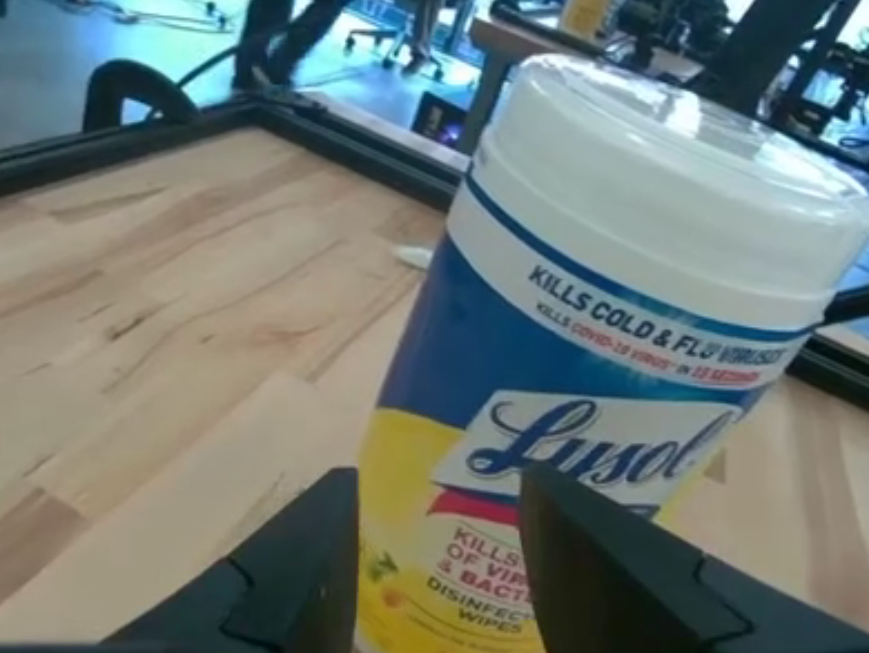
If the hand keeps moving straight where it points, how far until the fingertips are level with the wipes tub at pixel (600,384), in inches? 3.0 inches along the approach axis.
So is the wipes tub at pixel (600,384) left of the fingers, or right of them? Right for the wipes tub at pixel (600,384).
